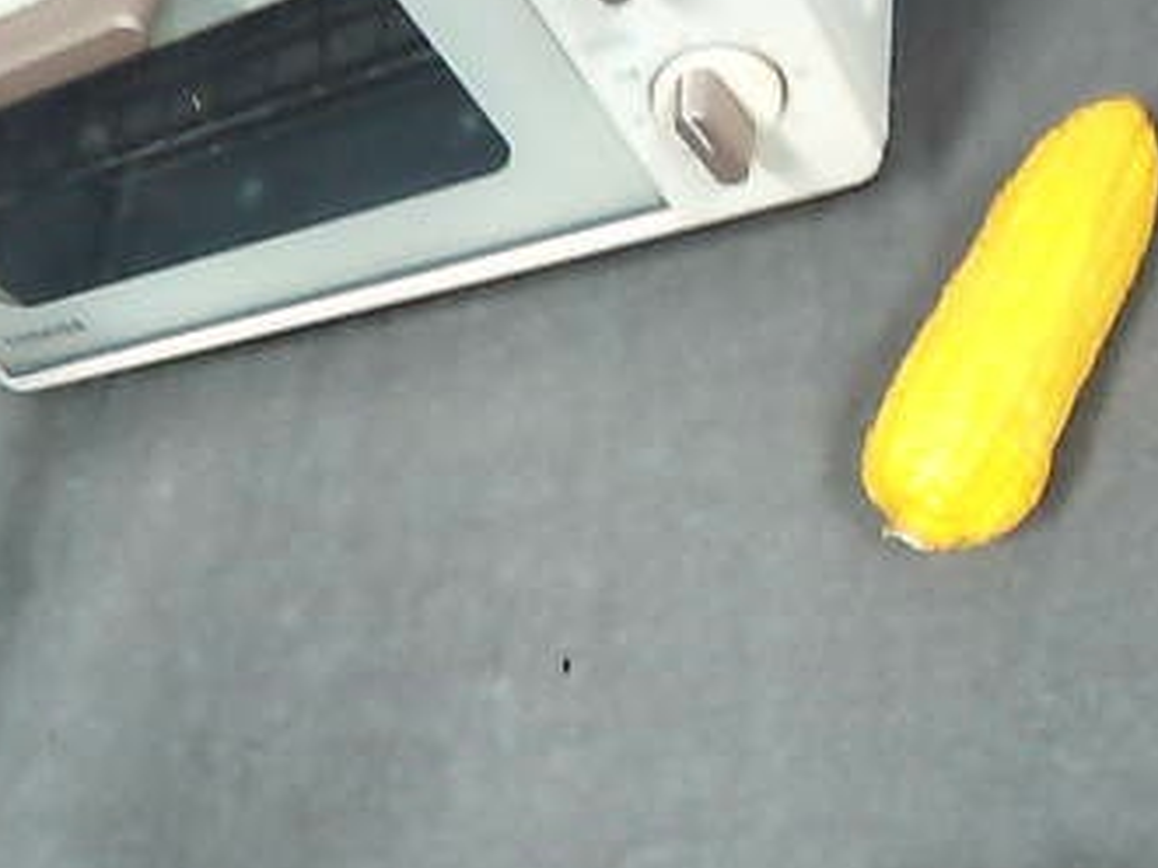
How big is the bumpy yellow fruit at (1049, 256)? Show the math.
Real span ≈ 13.3 cm
Edges: (917, 547), (1121, 98)
Span in pixels = √((1121 − 917)² + (547 − 98)²) = 493 px
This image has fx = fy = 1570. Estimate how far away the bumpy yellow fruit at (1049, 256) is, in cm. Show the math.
Distance = focal length × real span / span in pixels = 1570 × 13.3 / 493 = 42.4 cm
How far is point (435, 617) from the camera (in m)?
0.522
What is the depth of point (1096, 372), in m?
0.432
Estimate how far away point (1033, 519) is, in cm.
42.6
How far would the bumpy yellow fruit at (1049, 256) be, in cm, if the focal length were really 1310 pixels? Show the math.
Distance = focal length × real span / span in pixels = 1310 × 13.3 / 493 = 35.3 cm
